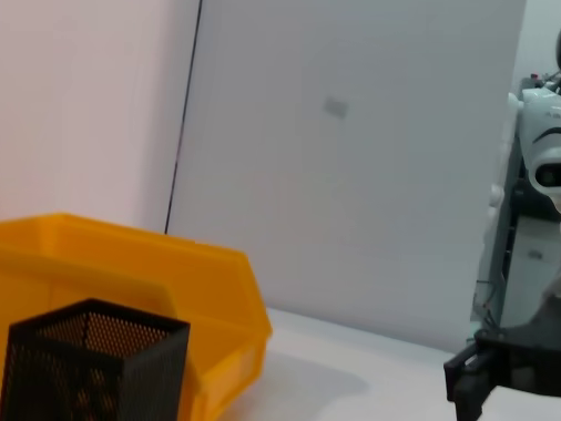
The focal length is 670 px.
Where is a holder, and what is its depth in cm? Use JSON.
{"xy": [93, 361], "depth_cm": 34.6}
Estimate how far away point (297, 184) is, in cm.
86.5
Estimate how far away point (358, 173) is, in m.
0.847
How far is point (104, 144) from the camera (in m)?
0.756
